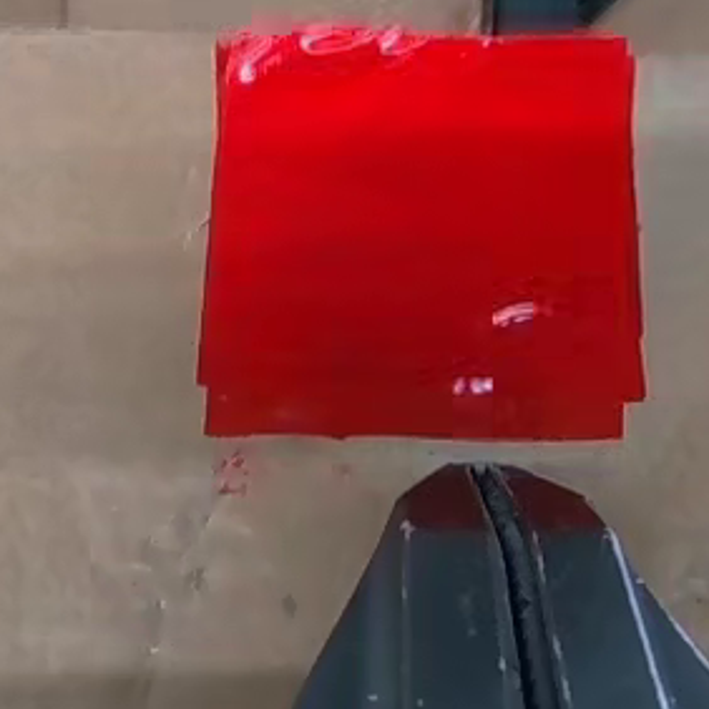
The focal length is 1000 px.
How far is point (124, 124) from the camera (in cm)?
11.0
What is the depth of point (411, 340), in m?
0.10
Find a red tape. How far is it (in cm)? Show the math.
Position in the image: (426, 275)
Endpoints: (212, 229), (634, 237)
Size in pixels = sqrt((634 - 212)**2 + (237 - 229)**2) = 422 px
Physical size ~ 4.5 cm
Distance from the camera = focal length * physical size / size in pixels = 1000 * 4.5 / 422 = 10.7 cm
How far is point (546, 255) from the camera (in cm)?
10.5
